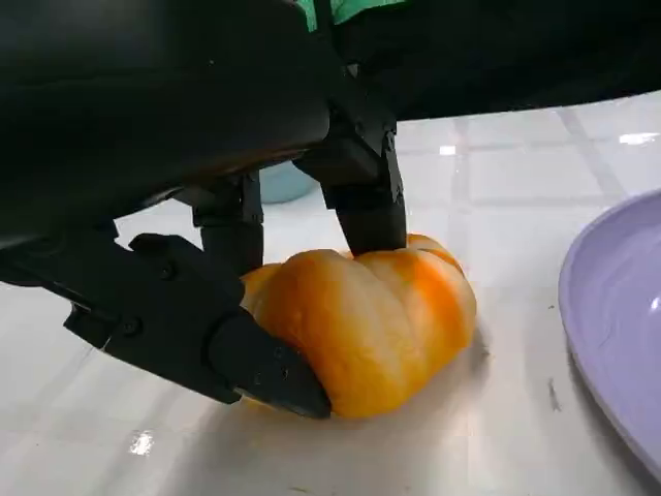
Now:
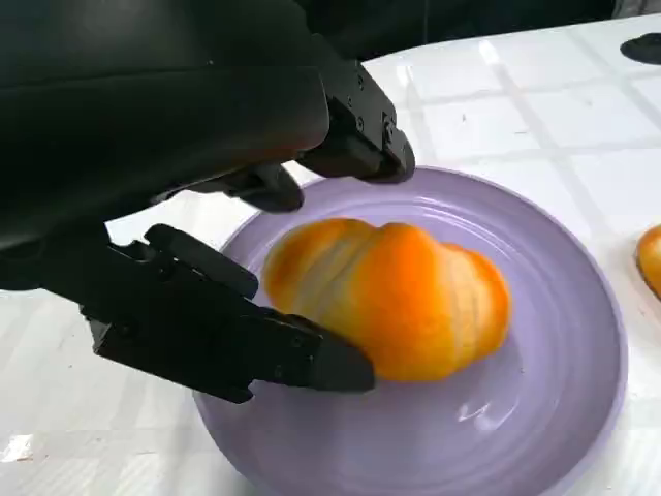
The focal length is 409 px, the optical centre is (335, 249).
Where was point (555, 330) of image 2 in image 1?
out of view
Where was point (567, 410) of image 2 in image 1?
out of view
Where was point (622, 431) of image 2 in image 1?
out of view
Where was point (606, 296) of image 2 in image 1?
out of view
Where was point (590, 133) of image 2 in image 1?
out of view
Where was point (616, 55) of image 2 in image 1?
out of view
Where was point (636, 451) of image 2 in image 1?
out of view
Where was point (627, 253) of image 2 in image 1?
out of view
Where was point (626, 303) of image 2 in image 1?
out of view
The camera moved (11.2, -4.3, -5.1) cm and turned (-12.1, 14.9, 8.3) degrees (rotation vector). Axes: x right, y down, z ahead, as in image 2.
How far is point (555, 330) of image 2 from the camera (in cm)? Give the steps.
In image 1: out of view, so can't triangulate
Depth ~ 19.0 cm
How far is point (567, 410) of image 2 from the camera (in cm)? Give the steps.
In image 1: out of view, so can't triangulate
Depth ~ 16.3 cm
